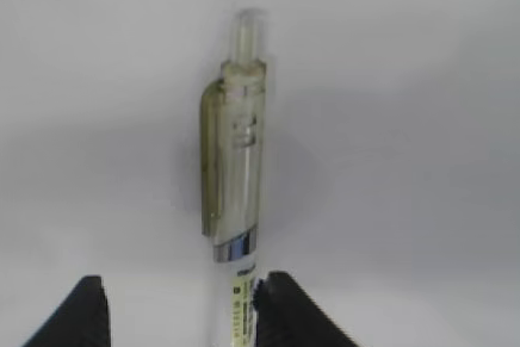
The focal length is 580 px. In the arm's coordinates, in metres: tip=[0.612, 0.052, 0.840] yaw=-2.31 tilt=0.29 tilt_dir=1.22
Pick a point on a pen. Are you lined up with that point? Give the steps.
Pen: at (234, 98)
Where the gripper would land: (211, 201)
Error right in the picture ≈ 0.004 m
Error up in the picture ≈ 0.028 m
Picture right, in the arm's axes = (cos(yaw), sin(yaw)) = (cos(-2.31), sin(-2.31)) = (-0.674, -0.739)
Picture up, in the arm's axes = (-sin(yaw), cos(yaw)) = (0.739, -0.674)
Move = error right * picture right + error up * picture up = 0.004 * (-0.674, -0.739) + 0.028 * (0.739, -0.674) = (0.018, -0.022) m
Target = tip + move = (0.612, 0.052) + (0.018, -0.022) = (0.630, 0.030) m
Length of the move = sqrt(0.018^2 + (-0.022)^2) = 0.028 m
Lined up (within 0.02 m)? 0.028 >= 0.02, so no
